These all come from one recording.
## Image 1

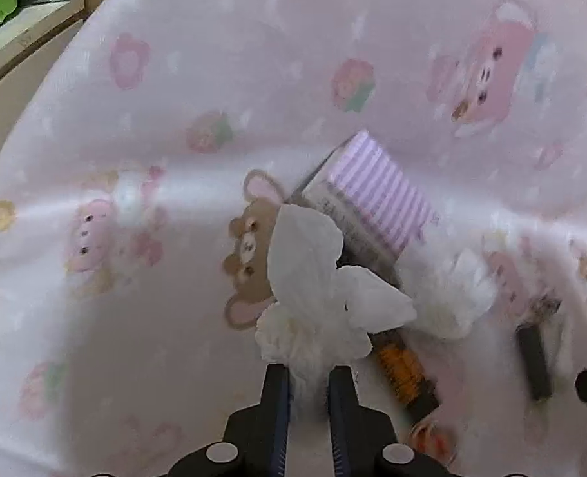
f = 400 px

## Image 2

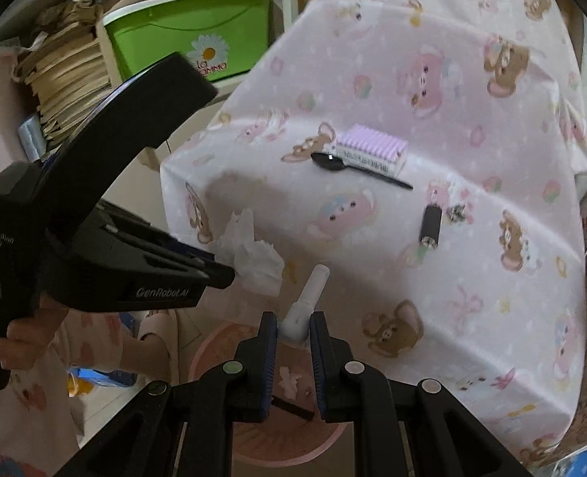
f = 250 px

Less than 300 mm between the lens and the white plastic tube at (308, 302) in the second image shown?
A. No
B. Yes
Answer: B.
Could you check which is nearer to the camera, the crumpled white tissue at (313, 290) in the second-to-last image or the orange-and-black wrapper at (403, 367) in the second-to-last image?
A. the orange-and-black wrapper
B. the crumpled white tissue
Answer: B.
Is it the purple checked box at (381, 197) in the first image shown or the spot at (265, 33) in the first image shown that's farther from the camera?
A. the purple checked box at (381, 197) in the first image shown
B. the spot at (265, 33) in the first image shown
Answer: A.
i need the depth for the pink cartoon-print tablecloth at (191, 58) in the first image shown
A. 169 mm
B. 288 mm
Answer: A.
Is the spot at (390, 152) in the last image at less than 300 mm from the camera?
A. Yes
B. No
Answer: A.
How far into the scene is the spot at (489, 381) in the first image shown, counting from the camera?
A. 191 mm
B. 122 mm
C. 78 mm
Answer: A.
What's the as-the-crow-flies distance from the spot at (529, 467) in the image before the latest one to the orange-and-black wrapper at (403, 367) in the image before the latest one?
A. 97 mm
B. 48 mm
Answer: A.
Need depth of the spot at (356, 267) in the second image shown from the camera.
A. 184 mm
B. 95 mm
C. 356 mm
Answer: A.
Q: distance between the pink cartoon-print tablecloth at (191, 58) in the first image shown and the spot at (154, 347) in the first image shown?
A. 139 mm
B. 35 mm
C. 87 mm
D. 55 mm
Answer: A.
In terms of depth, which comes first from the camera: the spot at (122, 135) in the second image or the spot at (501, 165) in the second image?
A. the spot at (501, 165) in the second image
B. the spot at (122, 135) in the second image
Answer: B.
